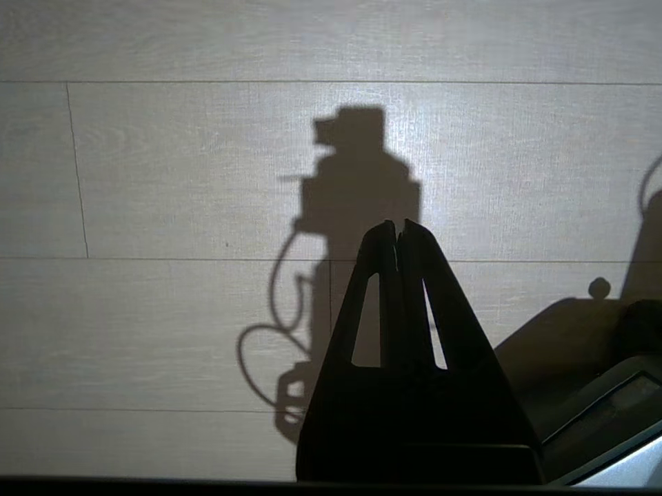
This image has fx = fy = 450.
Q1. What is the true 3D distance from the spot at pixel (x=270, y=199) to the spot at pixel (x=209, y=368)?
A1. 22.4 centimeters

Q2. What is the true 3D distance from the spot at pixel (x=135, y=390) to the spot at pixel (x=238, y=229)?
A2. 25.1 centimeters

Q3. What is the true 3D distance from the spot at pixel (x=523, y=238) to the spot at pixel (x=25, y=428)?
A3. 67.3 centimeters

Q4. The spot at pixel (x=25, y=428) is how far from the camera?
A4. 59.9 centimeters

